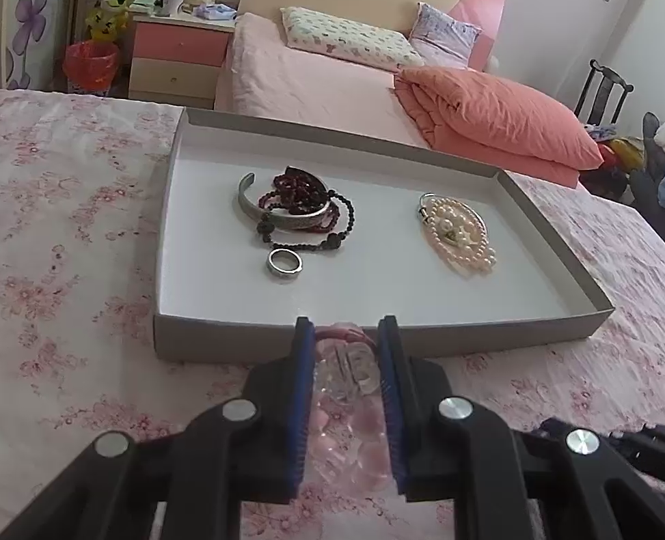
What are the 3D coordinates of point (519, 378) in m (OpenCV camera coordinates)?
(0.122, 0.074, 0.251)

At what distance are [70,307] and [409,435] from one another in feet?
0.617

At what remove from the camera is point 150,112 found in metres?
0.345

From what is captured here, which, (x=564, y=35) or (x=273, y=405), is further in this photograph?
(x=564, y=35)

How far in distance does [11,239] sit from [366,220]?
25.4 cm

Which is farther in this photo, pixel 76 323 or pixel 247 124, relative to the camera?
pixel 247 124

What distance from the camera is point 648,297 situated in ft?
1.307

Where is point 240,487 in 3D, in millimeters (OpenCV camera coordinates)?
(-17, 40, 68)

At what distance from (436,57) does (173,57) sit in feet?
4.278

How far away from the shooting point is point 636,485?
5.1cm

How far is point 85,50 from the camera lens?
1.459 meters

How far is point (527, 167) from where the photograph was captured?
1294mm

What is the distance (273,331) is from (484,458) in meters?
0.129

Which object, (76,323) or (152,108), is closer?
(76,323)

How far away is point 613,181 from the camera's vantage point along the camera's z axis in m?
2.060

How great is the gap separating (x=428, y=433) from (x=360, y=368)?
1.75 inches

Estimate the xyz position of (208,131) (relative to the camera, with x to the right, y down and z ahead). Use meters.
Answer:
(-0.101, -0.110, 0.316)

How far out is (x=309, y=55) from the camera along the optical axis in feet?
5.130

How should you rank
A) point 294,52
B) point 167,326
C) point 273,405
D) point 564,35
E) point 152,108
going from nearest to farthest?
point 273,405 < point 167,326 < point 152,108 < point 294,52 < point 564,35

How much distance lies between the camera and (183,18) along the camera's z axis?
1.506 metres

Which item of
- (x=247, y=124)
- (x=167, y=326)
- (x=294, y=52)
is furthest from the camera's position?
(x=294, y=52)

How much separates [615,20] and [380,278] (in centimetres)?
337.9

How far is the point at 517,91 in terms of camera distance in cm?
127.0
